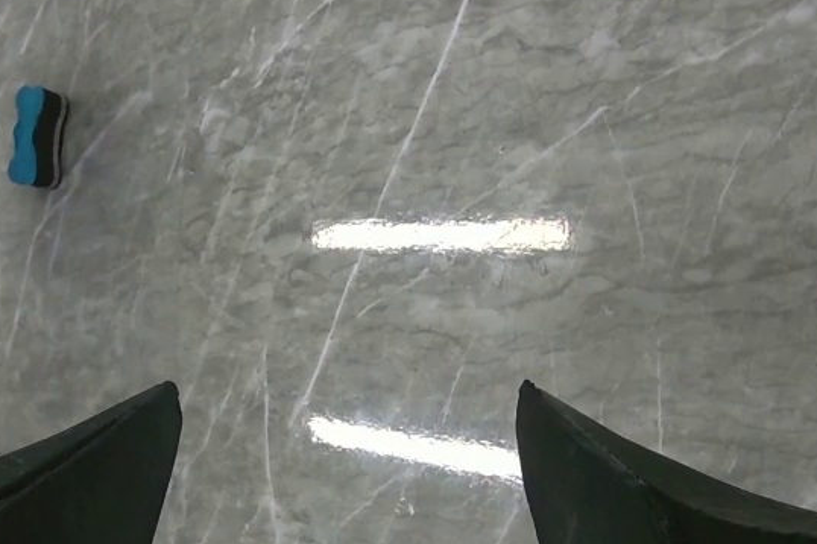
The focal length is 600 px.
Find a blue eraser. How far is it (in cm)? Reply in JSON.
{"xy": [35, 166], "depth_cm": 43.4}
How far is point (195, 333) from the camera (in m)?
0.376
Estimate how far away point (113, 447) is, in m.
0.113
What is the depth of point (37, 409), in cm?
46.3
